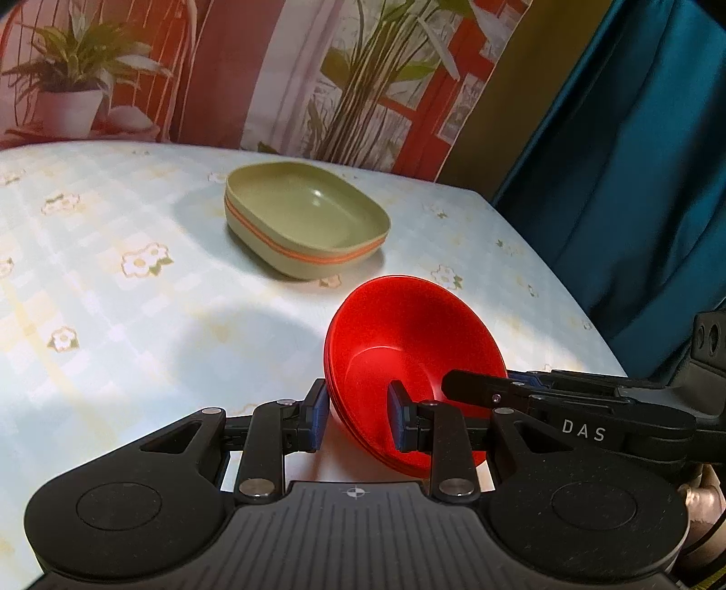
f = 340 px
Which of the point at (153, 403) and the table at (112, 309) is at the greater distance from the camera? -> The table at (112, 309).
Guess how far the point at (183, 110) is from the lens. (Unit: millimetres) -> Roughly 417 millimetres.
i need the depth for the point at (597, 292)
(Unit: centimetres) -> Roughly 44.5 centimetres.
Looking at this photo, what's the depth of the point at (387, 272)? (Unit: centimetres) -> Roughly 32.7 centimetres.
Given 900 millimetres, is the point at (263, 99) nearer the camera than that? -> Yes.
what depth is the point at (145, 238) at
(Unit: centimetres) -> Roughly 24.1 centimetres.
